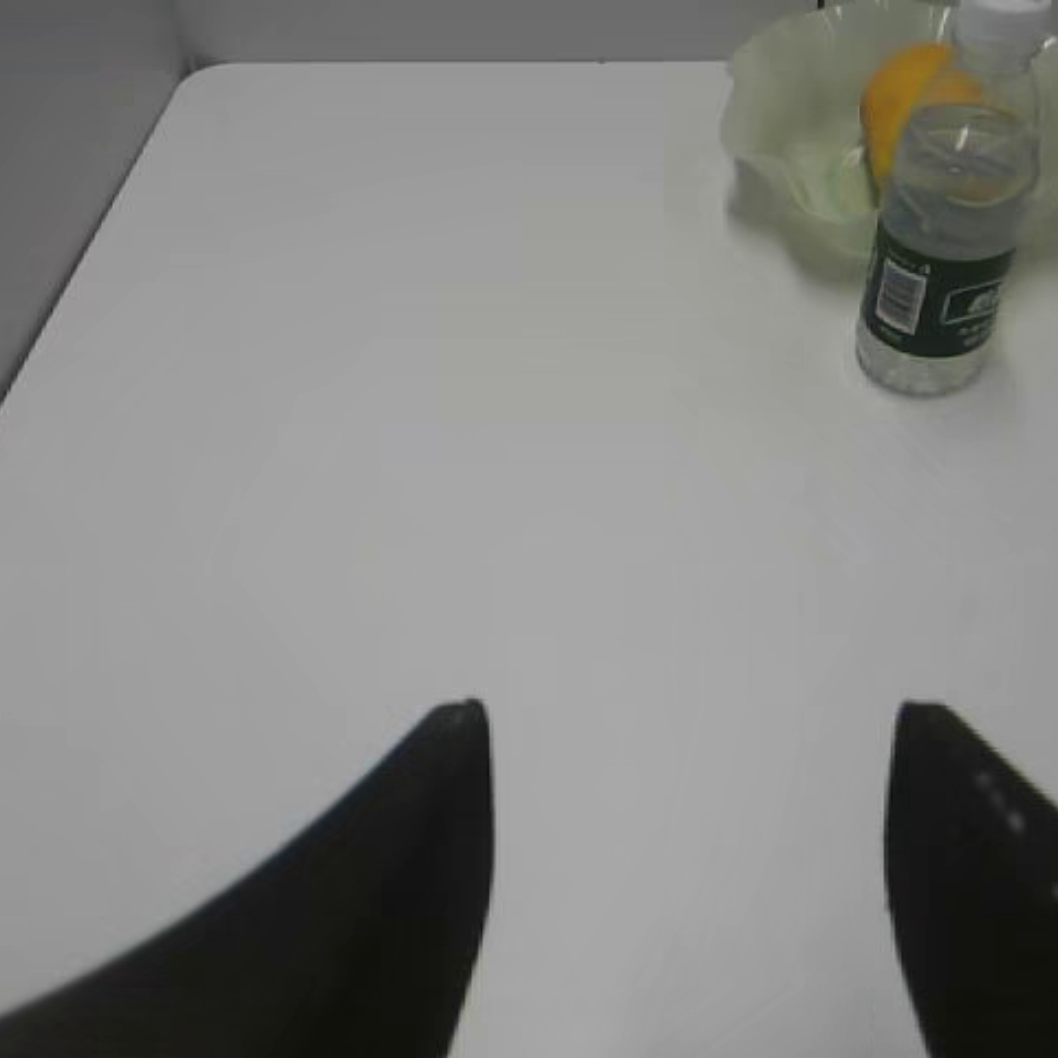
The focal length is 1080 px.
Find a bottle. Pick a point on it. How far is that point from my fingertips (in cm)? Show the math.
Where the fingertips would meet: pixel (688, 811), depth ≈ 12.0 cm
Bottle: pixel (964, 175), depth ≈ 40.8 cm
Ahead = object depth - fingertip depth = 40.8 - 12.0 = 28.8 cm
Right of the fingertips ≈ 11.0 cm
Down from the fingertips ≈ -15.4 cm
Straight-line distance = √(ahead² + right² + down²) = √(28.8² + 11.0² + (-15.4)²) = 34.5 cm
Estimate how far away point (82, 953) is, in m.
0.328
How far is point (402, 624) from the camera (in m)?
0.406
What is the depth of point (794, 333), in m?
0.515
